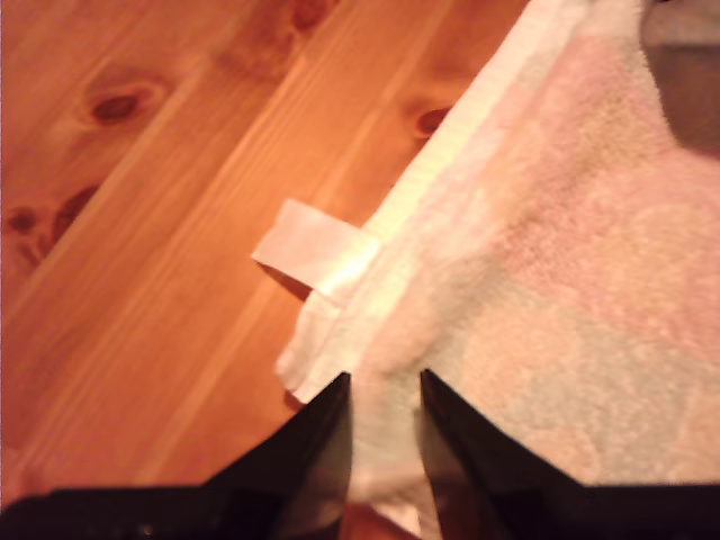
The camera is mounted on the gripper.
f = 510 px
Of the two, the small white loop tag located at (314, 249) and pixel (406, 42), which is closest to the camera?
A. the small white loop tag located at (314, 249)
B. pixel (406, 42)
A.
